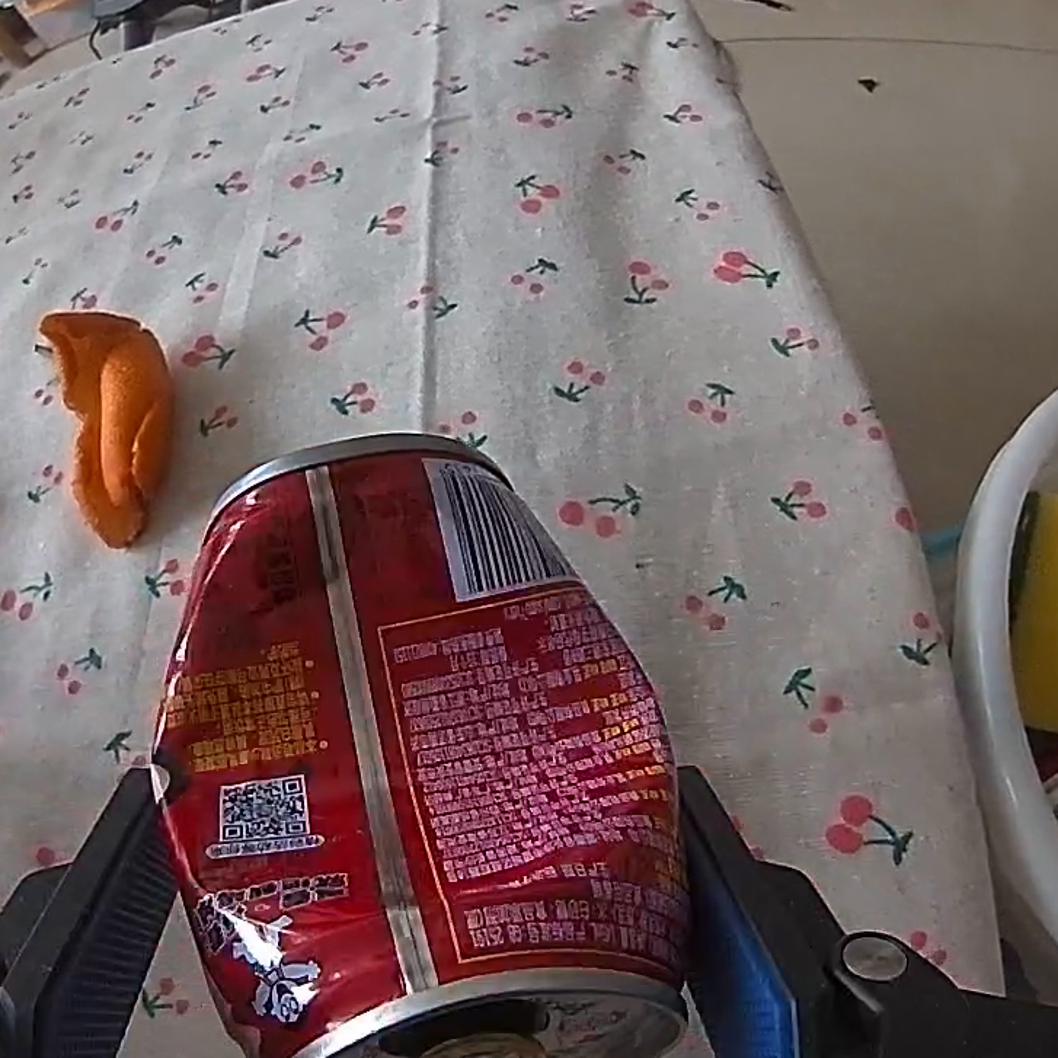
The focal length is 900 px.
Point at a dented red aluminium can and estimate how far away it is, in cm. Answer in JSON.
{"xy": [414, 742], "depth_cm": 9.5}
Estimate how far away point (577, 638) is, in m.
0.104
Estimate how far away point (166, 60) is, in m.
0.357
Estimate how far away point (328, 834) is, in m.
0.091
